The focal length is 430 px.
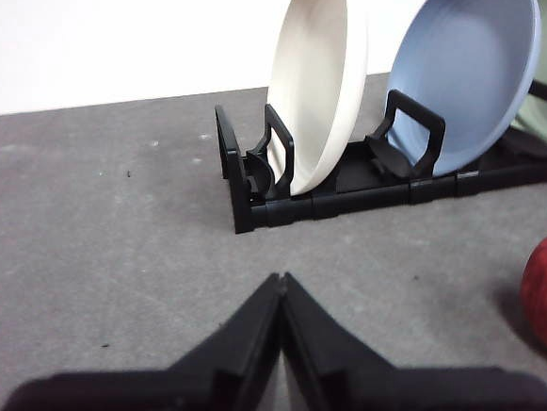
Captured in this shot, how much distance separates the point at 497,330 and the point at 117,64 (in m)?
0.638

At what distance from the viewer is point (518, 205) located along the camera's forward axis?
39.0 centimetres

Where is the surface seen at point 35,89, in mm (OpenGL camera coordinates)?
(-369, 181, -671)

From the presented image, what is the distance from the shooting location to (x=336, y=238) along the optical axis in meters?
0.361

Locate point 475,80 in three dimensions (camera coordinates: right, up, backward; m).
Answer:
(0.189, 0.117, -0.398)

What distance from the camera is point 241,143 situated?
0.539 meters

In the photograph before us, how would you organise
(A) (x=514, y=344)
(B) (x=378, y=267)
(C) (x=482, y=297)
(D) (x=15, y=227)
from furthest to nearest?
1. (D) (x=15, y=227)
2. (B) (x=378, y=267)
3. (C) (x=482, y=297)
4. (A) (x=514, y=344)

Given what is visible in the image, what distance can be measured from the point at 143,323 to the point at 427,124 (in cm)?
29.5

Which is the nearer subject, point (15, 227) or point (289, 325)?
point (289, 325)

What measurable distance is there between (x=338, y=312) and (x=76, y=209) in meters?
0.275

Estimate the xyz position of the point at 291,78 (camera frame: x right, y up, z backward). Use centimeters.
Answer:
(1.9, 13.4, -45.0)

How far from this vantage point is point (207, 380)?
0.056 m

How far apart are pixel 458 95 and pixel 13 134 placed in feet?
1.860

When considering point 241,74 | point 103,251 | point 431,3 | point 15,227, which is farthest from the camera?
point 241,74

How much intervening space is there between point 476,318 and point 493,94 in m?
0.202

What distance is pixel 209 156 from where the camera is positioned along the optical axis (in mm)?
513

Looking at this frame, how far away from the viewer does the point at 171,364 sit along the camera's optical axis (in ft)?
0.858

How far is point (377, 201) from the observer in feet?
1.297

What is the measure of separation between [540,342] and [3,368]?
33.0 cm

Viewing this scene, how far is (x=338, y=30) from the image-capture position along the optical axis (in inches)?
14.54

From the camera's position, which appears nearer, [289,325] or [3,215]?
[289,325]

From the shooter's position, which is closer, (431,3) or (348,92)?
(348,92)

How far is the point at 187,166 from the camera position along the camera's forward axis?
1.615 ft
